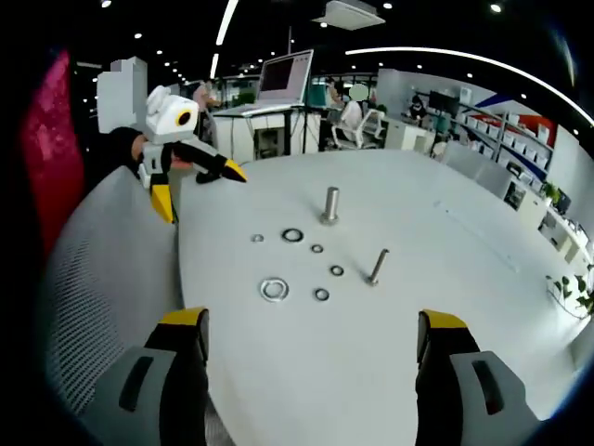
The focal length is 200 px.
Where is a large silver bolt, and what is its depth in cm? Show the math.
Location: (329, 218)
Edge pixels: (329, 225), (330, 187)
Size in the image = sqrt((330 - 329)^2 + (225 - 187)^2) = 38 px
Actual size ≈ 5.1 cm
Distance from the camera = focal length * actual size / size in the image = 200 * 5.1 / 38 = 26.8 cm
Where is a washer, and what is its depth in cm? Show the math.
Location: (273, 288)
Edge pixels: (260, 289), (289, 289)
Size in the image = 289 - 260 = 29 px
Actual size ≈ 3.0 cm
Distance from the camera = focal length * actual size / size in the image = 200 * 3.0 / 29 = 20.7 cm
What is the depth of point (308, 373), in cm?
13.9
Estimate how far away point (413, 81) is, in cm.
192.3
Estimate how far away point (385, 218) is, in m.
0.274
